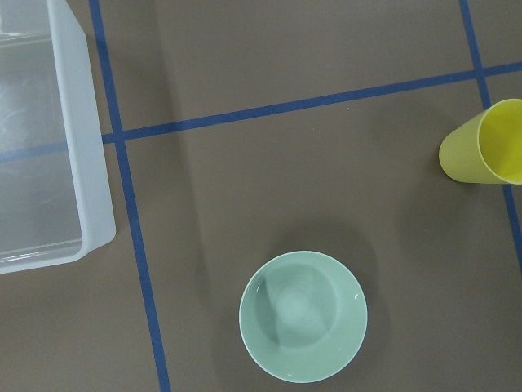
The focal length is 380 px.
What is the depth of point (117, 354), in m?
0.371
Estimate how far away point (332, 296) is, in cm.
38.7
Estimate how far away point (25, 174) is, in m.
0.373
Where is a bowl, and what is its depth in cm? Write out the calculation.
Position in the image: (303, 314)
Edges: (239, 316), (366, 316)
Size in pixels = 366 - 239 = 127 px
Physical size ≈ 11.8 cm
Distance = focal length * physical size / size in pixels = 380 * 11.8 / 127 = 35.3 cm
